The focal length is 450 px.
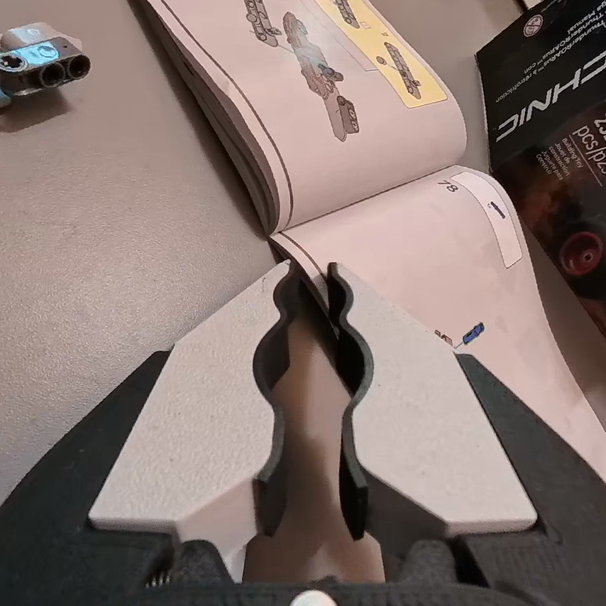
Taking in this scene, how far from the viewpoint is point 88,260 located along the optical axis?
130mm

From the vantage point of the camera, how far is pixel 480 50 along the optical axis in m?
0.280

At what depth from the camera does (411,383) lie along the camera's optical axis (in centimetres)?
8.6

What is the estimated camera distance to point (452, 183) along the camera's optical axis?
0.671 feet

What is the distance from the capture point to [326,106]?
0.169 m

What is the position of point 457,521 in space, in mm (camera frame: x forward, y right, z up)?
(63, 22, -31)

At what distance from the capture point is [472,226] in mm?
195

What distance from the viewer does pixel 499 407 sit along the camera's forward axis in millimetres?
81

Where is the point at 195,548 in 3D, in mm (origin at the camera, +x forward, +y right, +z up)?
(60, -14, -32)

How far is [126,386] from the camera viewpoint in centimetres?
8.6

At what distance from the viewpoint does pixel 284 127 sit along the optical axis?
0.153 metres

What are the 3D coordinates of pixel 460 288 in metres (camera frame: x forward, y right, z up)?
(0.187, 0.066, 0.006)
